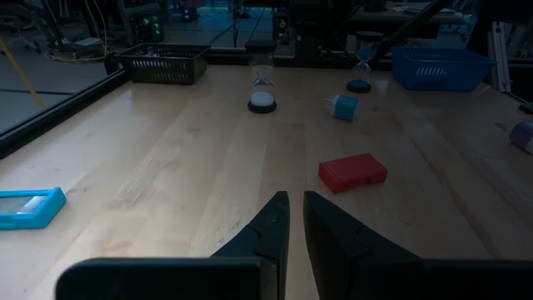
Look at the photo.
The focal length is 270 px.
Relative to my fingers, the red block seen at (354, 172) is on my right.
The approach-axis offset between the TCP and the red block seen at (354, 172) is 14.9 cm.
